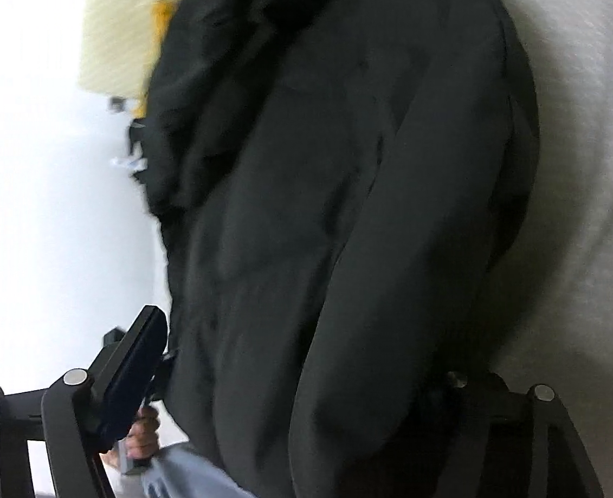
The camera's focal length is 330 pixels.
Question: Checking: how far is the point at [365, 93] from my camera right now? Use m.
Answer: about 0.164 meters

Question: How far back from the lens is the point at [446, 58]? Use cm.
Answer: about 10.4 centimeters

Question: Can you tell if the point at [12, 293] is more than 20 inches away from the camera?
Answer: yes

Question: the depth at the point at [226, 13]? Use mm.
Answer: about 224 millimeters

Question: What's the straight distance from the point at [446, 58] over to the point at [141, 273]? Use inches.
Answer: about 68.5 inches

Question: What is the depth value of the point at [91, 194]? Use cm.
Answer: about 156.0 centimeters

